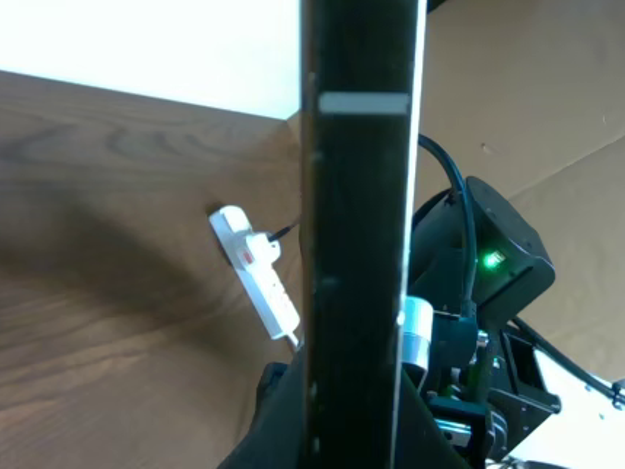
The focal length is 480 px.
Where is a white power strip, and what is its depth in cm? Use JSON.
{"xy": [252, 252], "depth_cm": 66.1}
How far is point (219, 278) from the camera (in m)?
0.65
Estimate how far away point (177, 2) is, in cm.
56.8
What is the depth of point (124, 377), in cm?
46.0
